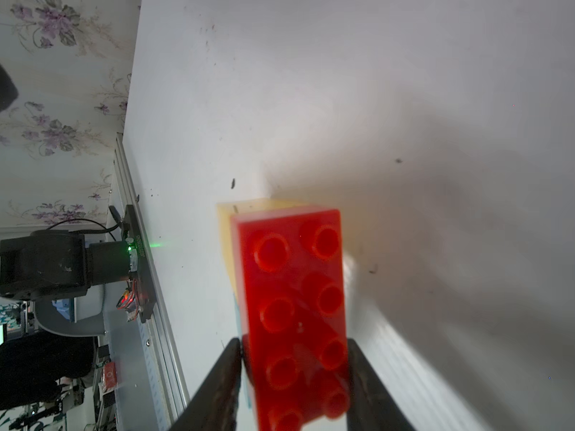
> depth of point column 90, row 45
Estimated at 44.5 cm.
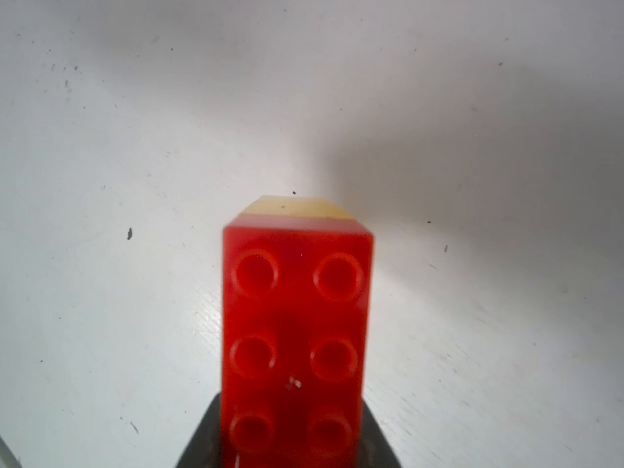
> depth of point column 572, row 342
Estimated at 16.8 cm.
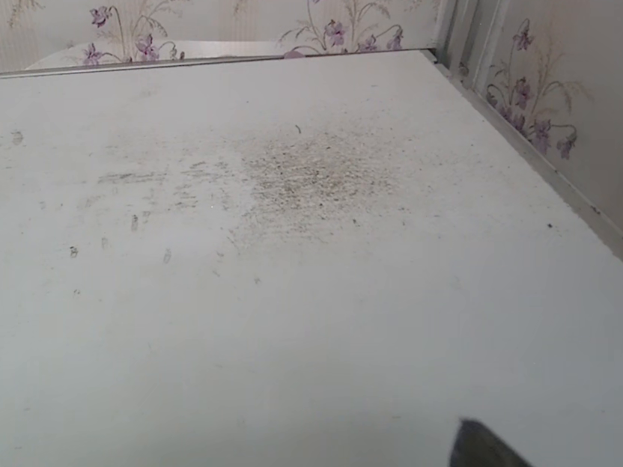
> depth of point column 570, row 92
Estimated at 42.7 cm.
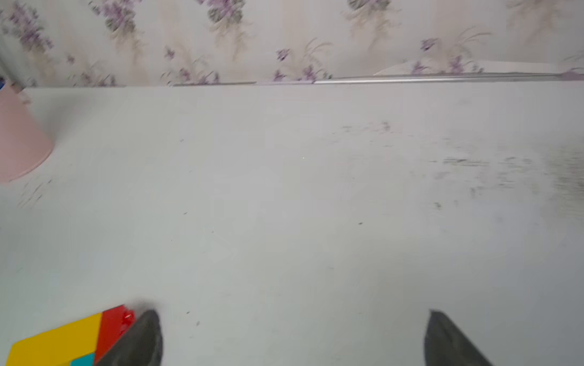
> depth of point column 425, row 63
Estimated at 57.4 cm.
